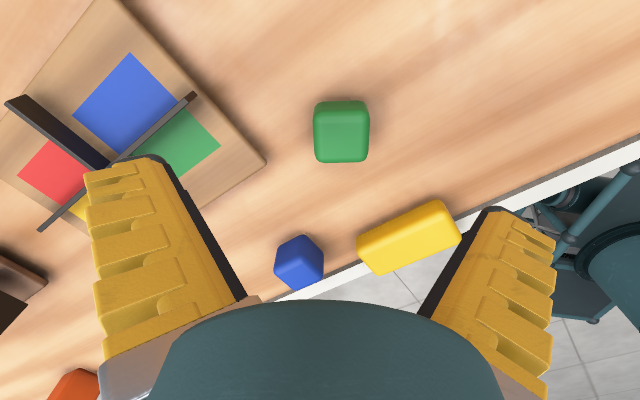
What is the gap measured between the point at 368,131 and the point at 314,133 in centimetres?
4.1

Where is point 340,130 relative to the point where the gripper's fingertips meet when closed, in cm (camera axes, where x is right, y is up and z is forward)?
(1.3, 5.7, 10.7)

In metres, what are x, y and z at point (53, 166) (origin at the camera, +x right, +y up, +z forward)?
(-0.242, 0.030, 0.273)

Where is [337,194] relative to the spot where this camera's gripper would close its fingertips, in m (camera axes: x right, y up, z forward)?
(0.016, 0.011, 0.185)

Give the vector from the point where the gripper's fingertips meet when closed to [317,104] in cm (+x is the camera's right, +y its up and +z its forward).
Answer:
(-0.4, 8.1, 12.1)

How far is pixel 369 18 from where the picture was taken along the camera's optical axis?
0.213m

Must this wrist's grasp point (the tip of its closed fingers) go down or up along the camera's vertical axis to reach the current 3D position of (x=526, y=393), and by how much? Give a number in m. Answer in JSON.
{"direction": "down", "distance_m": 0.030}

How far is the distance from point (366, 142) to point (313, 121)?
1.73 inches

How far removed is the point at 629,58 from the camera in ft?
0.731

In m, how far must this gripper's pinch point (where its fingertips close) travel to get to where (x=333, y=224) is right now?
0.210

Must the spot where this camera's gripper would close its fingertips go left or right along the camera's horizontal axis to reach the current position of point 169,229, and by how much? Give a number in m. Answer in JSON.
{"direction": "left", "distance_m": 0.040}

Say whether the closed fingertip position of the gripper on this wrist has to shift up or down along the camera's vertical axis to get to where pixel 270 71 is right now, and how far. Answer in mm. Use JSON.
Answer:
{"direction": "up", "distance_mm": 106}

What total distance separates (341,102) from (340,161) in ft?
0.151

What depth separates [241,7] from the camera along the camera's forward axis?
0.211 meters

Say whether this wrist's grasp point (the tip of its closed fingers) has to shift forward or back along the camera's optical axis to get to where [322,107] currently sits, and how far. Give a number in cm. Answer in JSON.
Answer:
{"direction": "forward", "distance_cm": 11.1}

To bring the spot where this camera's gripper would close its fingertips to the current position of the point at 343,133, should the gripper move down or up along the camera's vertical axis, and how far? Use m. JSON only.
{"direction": "up", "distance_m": 0.055}

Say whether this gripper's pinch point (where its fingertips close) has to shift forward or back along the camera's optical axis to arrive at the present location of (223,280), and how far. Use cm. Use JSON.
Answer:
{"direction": "back", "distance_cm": 5.0}

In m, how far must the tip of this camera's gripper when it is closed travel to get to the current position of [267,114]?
0.165

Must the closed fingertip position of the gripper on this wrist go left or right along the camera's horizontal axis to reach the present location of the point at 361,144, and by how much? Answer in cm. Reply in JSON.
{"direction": "right", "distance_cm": 3.0}

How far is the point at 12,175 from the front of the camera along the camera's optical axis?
280 millimetres
